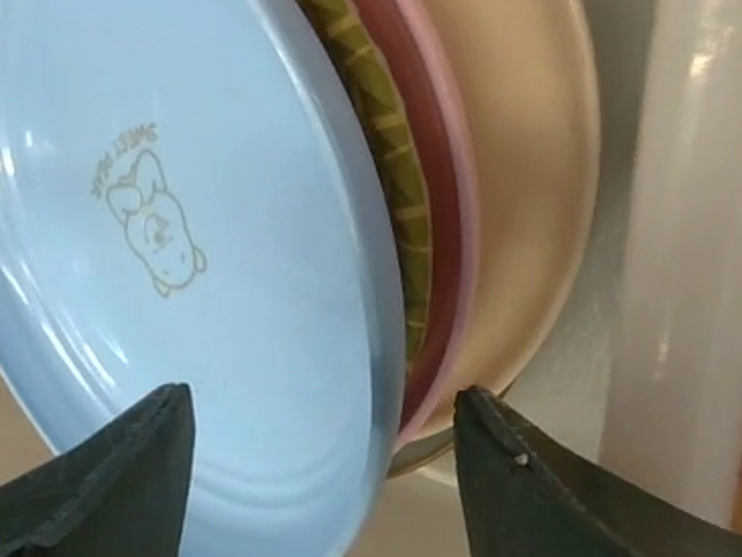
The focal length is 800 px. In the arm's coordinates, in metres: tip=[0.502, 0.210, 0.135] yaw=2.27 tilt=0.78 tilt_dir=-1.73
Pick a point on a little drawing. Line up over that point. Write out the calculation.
Little drawing: pixel (139, 192)
Spot straight below the gripper: (441, 323)
Gap right in the picture ≈ -0.085 m
Gap up in the picture ≈ 0.025 m
Picture right, in the arm's axes = (cos(yaw), sin(yaw)) = (cos(2.27), sin(2.27)) = (-0.644, 0.765)
Picture up, in the arm's axes = (-sin(yaw), cos(yaw)) = (-0.765, -0.644)
Move = gap right × picture right + gap up × picture up = -0.085 × (-0.644, 0.765) + 0.025 × (-0.765, -0.644) = (0.036, -0.081) m
Goal = tip + move = (0.502, 0.210) + (0.036, -0.081) = (0.538, 0.129) m
Distance to move = √(0.036² + (-0.081)²) = 0.089 m
Lined up already (within 0.02 m)? 0.089 ≥ 0.02, so no
